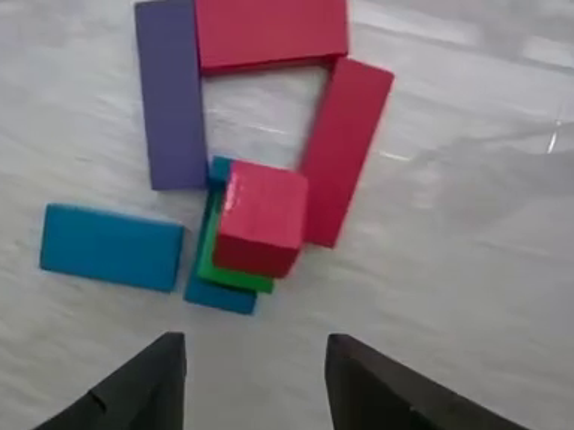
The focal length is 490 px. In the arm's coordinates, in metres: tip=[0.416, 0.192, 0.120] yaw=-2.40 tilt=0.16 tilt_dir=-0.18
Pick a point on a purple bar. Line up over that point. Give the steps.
Purple bar: at (171, 93)
Going straight down, the gripper lands at: (267, 273)
Error right in the picture ≈ -0.041 m
Error up in the picture ≈ 0.068 m
Picture right, in the arm's axes = (cos(yaw), sin(yaw)) = (cos(-2.40), sin(-2.40)) = (-0.737, -0.675)
Picture up, in the arm's axes = (-sin(yaw), cos(yaw)) = (0.675, -0.737)
Move = error right · picture right + error up · picture up = -0.041 · (-0.737, -0.675) + 0.068 · (0.675, -0.737) = (0.076, -0.022) m
Target = tip + move = (0.416, 0.192) + (0.076, -0.022) = (0.492, 0.170) m
Length of the move = √(0.076² + (-0.022)²) = 0.079 m
Already lined up (within 0.02 m)? 0.079 ≥ 0.02, so no
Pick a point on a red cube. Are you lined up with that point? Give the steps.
Red cube: at (262, 218)
Going straight down, the gripper lands at: (267, 273)
Error right in the picture ≈ -0.002 m
Error up in the picture ≈ 0.022 m
Picture right, in the arm's axes = (cos(yaw), sin(yaw)) = (cos(-2.40), sin(-2.40)) = (-0.737, -0.675)
Picture up, in the arm's axes = (-sin(yaw), cos(yaw)) = (0.675, -0.737)
Move = error right · picture right + error up · picture up = -0.002 · (-0.737, -0.675) + 0.022 · (0.675, -0.737) = (0.016, -0.015) m
Target = tip + move = (0.416, 0.192) + (0.016, -0.015) = (0.432, 0.177) m
Length of the move = √(0.016² + (-0.015)²) = 0.022 m
Lined up (within 0.02 m)? 0.022 ≥ 0.02, so no
